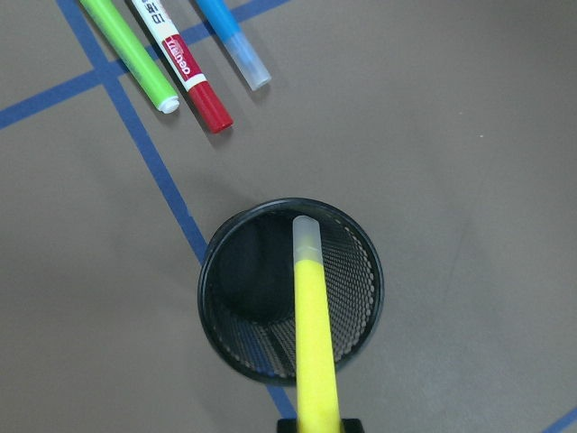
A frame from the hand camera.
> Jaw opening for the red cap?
1.5 centimeters.
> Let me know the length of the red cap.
3.2 centimeters.
